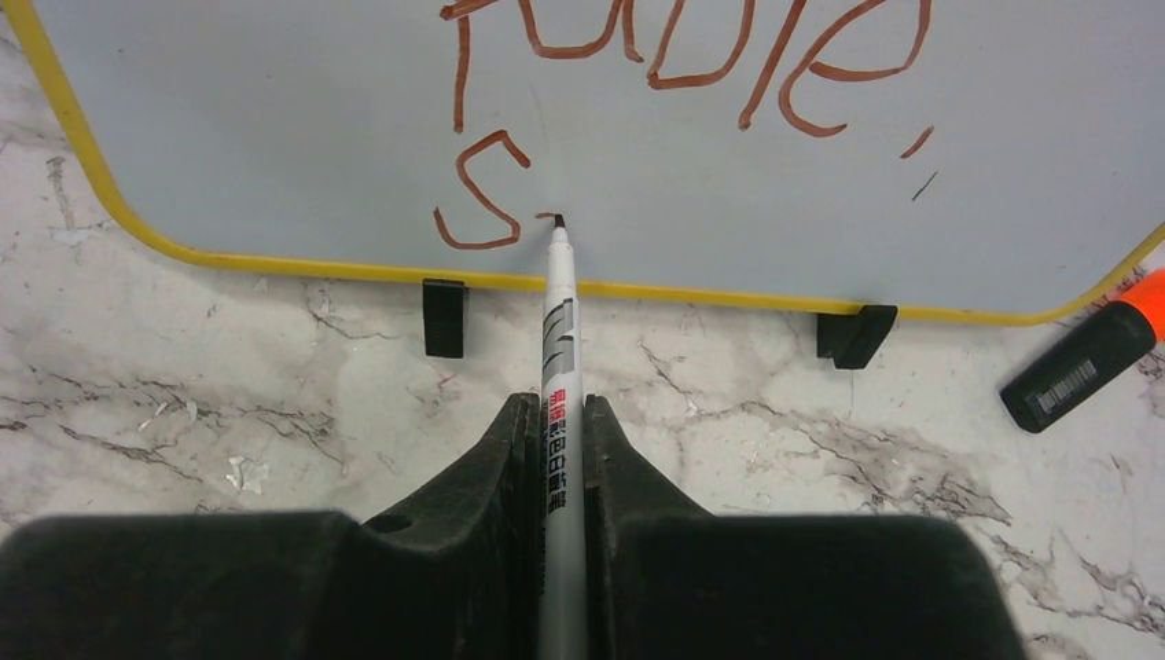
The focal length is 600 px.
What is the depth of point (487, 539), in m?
0.066
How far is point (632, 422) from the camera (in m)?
0.233
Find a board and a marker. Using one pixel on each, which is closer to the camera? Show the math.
Board: pixel (802, 154), depth ≈ 17.2 cm
Marker: pixel (1118, 336), depth ≈ 26.4 cm
Comparison: 17.2 < 26.4
Closer: board
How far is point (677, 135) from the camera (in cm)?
16.6
